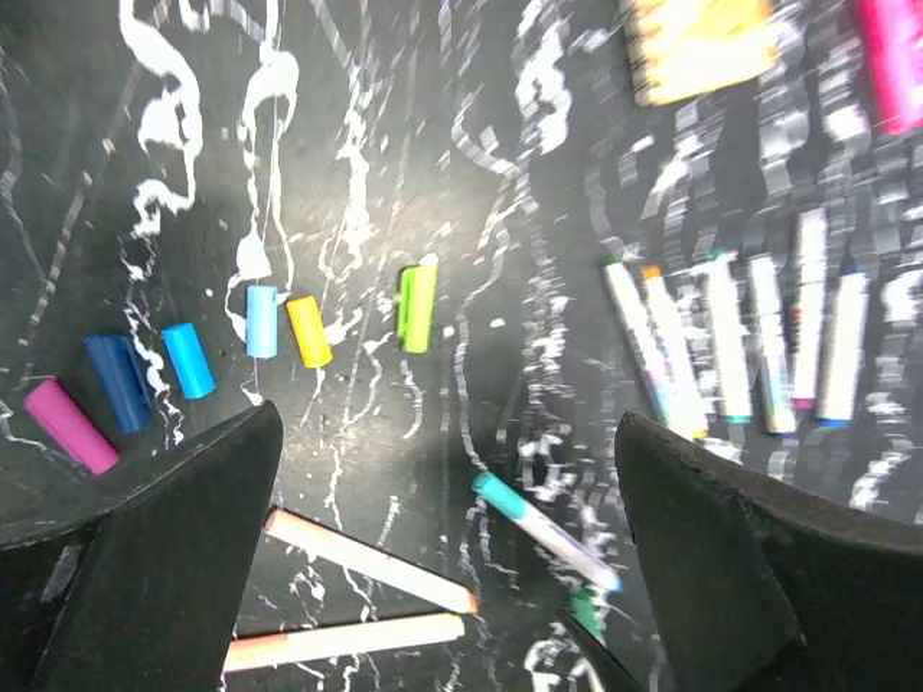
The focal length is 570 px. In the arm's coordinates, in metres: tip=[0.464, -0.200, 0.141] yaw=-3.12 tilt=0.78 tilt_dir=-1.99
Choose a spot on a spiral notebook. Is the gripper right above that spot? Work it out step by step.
Spiral notebook: at (690, 46)
Spot straight below the gripper: (345, 345)
Error right in the image ≈ 0.178 m
Error up in the image ≈ 0.146 m
Image right, in the arm's axes = (cos(yaw), sin(yaw)) = (cos(-3.12), sin(-3.12)) = (-1.000, -0.022)
Image up, in the arm's axes = (-sin(yaw), cos(yaw)) = (0.022, -1.000)
Move = error right * image right + error up * image up = 0.178 * (-1.000, -0.022) + 0.146 * (0.022, -1.000) = (-0.175, -0.150) m
New position = tip + move = (0.464, -0.200) + (-0.175, -0.150) = (0.289, -0.350) m
Distance to move = sqrt((-0.175)^2 + (-0.150)^2) = 0.230 m
Lined up (within 0.02 m)? 0.230 >= 0.02, so no
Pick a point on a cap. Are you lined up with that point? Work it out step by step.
Cap: at (188, 356)
Spot straight below the gripper: (345, 345)
Error right in the image ≈ -0.067 m
Error up in the image ≈ 0.000 m
Image right, in the arm's axes = (cos(yaw), sin(yaw)) = (cos(-3.12), sin(-3.12)) = (-1.000, -0.022)
Image up, in the arm's axes = (-sin(yaw), cos(yaw)) = (0.022, -1.000)
Move = error right * image right + error up * image up = -0.067 * (-1.000, -0.022) + 0.000 * (0.022, -1.000) = (0.067, 0.001) m
New position = tip + move = (0.464, -0.200) + (0.067, 0.001) = (0.531, -0.199) m
Distance to move = sqrt(0.067^2 + 0.001^2) = 0.067 m
Lined up (within 0.02 m)? 0.067 >= 0.02, so no
